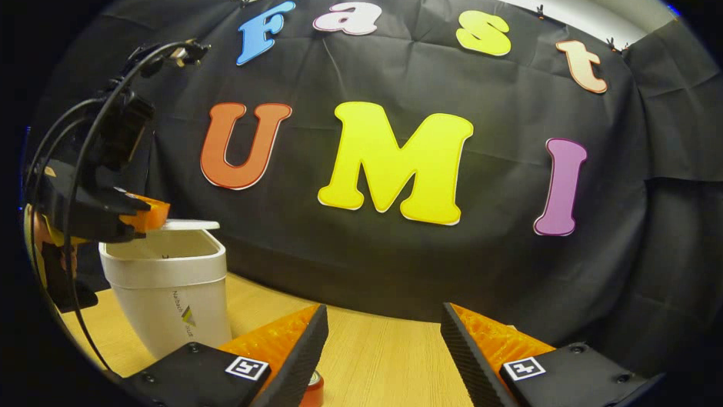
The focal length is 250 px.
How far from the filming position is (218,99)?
72.0 centimetres

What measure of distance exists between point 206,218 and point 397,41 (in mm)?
921

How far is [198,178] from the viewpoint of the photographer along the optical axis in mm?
733

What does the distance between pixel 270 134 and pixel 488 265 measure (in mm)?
758

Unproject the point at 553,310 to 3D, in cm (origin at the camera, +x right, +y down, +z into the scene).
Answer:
(63.5, 42.0, 56.3)

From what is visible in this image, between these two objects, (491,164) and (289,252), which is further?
(289,252)

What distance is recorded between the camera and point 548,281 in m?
0.562

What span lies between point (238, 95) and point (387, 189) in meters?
0.642

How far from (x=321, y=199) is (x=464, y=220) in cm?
37.3

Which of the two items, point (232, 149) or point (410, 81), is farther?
point (232, 149)

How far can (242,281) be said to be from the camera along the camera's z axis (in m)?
0.708

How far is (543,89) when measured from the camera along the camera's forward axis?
0.552 meters

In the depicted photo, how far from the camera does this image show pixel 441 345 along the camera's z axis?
1.707 feet

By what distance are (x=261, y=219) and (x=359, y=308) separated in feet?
1.351

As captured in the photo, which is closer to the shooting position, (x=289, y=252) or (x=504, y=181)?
(x=504, y=181)

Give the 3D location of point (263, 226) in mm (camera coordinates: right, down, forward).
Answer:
(-289, 76, 678)

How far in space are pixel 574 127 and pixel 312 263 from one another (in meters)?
0.941

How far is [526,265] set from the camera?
571mm

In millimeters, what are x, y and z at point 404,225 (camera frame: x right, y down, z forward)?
(108, 64, 606)

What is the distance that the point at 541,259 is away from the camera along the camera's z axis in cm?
56.1

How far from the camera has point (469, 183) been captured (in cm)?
57.6
